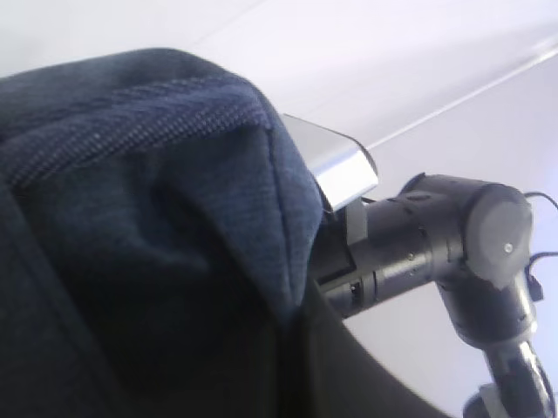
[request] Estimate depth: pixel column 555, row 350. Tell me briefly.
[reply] Around 0.873 meters.
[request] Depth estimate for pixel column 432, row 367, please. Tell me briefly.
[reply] Estimated at 0.929 meters.
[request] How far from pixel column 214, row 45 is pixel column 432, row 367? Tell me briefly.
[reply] 0.792 meters or so.
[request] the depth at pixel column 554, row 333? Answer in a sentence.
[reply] It's 0.878 meters away.
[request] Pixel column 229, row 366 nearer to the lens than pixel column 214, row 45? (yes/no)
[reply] Yes
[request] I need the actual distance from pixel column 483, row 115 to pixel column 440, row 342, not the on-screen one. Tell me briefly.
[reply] Roughly 0.489 meters in a straight line.
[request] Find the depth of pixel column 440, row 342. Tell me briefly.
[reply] Roughly 0.922 meters.
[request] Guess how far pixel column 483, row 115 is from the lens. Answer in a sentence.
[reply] I'd estimate 0.901 meters.
